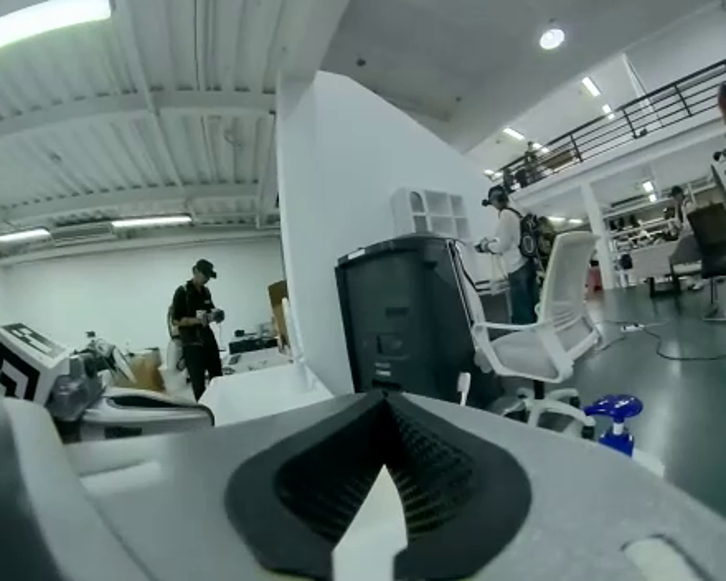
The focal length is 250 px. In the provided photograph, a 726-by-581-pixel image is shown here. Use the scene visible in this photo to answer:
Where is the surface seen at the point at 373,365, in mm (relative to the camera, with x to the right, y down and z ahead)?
(51, 379, 1238)

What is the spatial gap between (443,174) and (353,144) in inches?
52.56

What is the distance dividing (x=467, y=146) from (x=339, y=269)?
6486mm

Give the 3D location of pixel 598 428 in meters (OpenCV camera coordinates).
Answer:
(1.017, 0.637, 0.762)

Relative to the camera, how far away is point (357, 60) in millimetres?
3827

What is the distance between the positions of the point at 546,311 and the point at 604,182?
212.12 inches

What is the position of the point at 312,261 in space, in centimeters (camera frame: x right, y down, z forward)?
(-26.9, -15.2, 132.0)

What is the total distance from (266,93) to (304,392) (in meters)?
2.212

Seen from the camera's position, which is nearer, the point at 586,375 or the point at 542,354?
the point at 542,354

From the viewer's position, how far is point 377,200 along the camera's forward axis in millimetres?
2512

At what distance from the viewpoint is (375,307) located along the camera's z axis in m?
1.195

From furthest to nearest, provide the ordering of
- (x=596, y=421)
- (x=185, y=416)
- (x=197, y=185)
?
(x=197, y=185) > (x=596, y=421) > (x=185, y=416)

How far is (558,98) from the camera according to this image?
386.5cm

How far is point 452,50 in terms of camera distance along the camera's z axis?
11.755ft

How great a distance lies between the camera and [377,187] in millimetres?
2525

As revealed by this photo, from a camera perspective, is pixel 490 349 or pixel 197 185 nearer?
pixel 490 349

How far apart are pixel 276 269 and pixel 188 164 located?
2258 millimetres

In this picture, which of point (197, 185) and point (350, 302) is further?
point (197, 185)

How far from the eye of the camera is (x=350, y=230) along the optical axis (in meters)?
2.315

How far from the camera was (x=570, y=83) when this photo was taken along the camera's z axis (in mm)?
3174

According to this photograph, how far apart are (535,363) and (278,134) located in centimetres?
178.4

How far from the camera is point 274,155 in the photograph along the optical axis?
88.47 inches

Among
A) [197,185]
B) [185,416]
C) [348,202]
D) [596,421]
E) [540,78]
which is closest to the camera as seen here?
[185,416]
